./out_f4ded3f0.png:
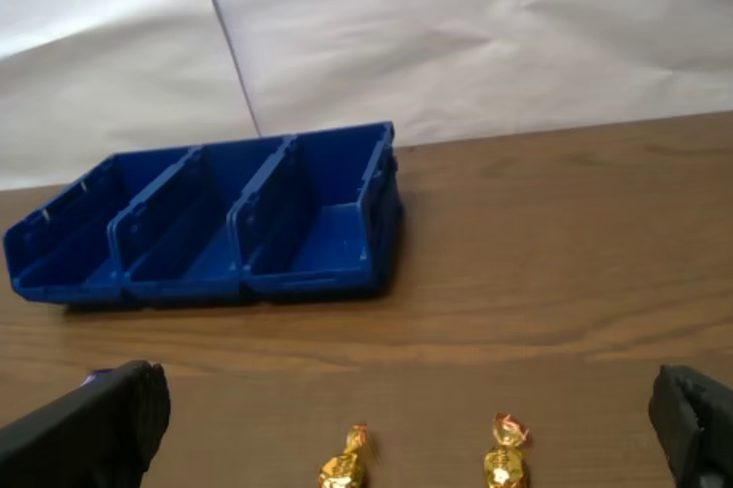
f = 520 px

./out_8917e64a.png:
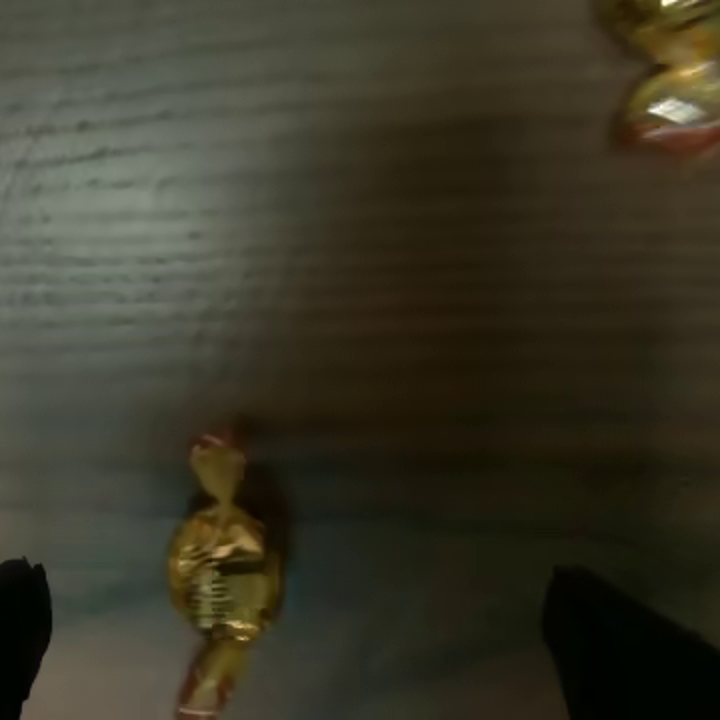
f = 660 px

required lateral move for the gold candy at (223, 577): Left.
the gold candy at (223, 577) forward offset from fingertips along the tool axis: 0.4 inches.
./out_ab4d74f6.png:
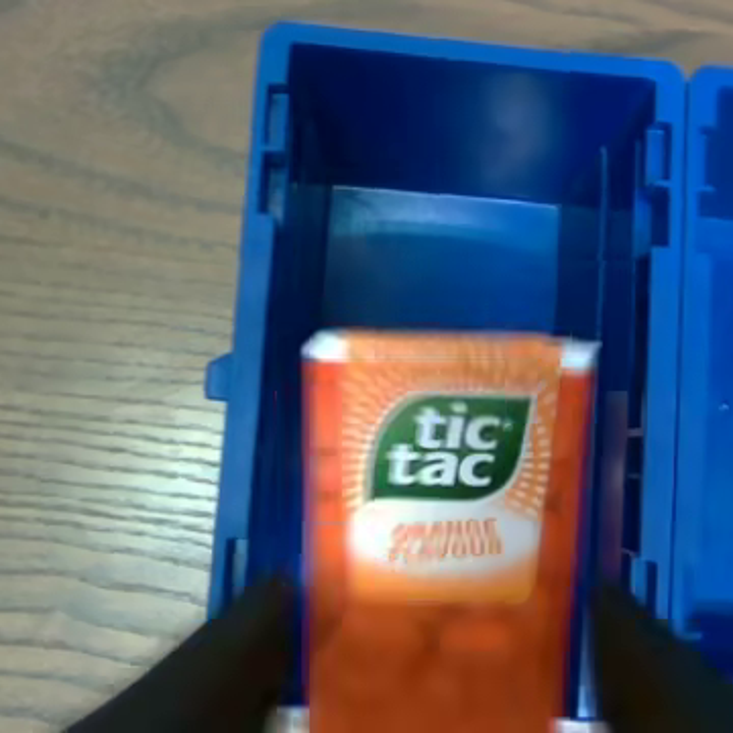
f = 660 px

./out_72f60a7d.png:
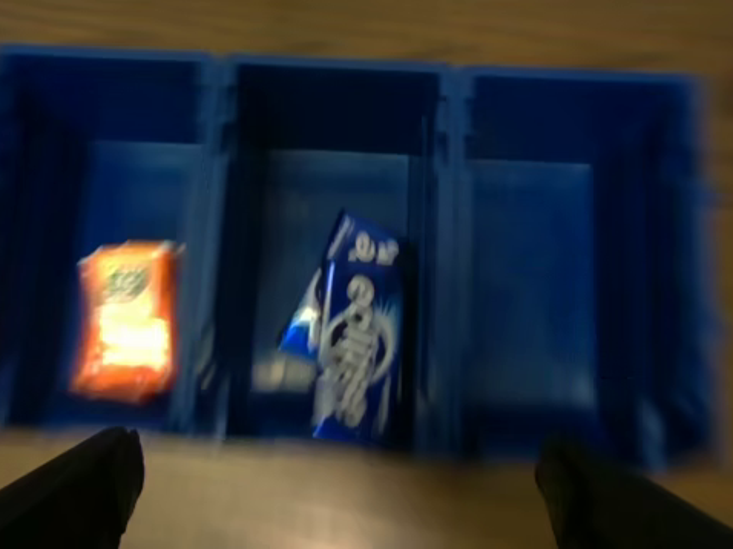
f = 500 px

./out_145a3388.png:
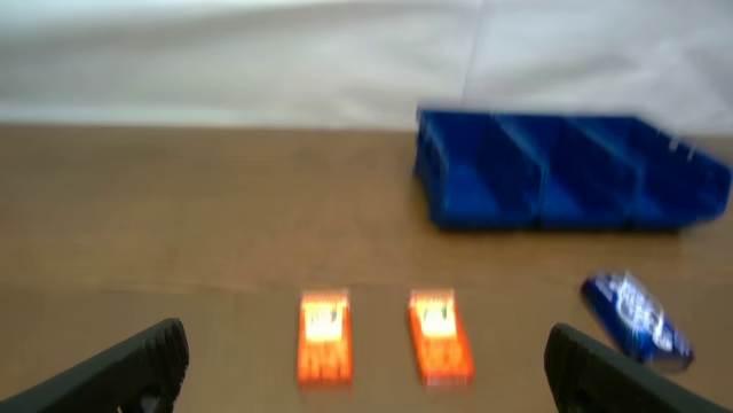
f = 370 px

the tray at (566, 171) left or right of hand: Right.
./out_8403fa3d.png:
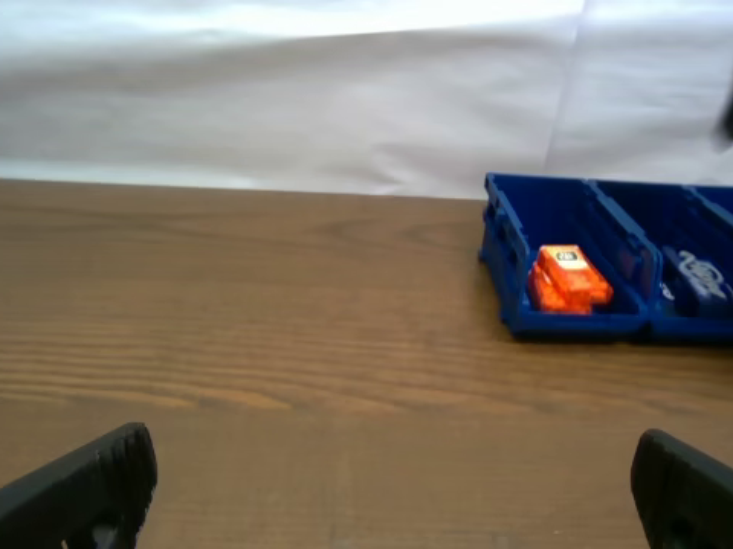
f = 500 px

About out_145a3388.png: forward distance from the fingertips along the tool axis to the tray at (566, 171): 14.6 inches.
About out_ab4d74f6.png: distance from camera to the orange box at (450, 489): 3.3 inches.
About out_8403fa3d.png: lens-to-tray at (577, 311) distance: 15.0 inches.
